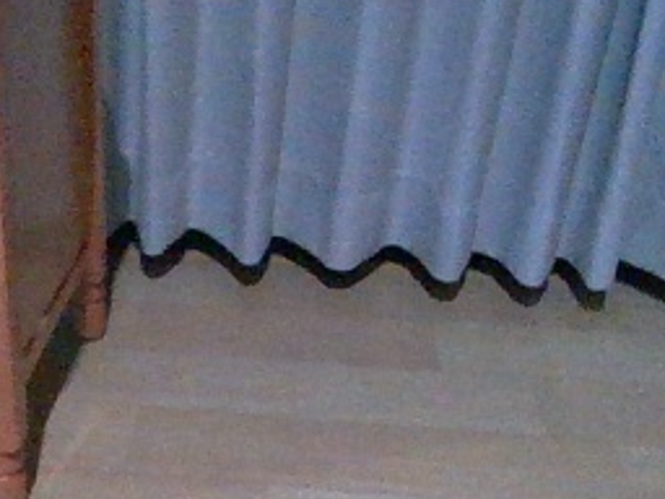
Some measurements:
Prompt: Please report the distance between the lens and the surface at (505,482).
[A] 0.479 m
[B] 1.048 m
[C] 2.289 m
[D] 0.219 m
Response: B

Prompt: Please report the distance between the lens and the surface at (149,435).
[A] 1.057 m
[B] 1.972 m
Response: A

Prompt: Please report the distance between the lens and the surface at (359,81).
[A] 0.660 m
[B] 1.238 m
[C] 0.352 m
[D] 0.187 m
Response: B

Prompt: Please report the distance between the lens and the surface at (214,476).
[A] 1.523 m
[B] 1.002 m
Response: B

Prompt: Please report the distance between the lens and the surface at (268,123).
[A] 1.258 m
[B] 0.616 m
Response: A

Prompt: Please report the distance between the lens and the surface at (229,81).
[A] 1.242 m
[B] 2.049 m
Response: A

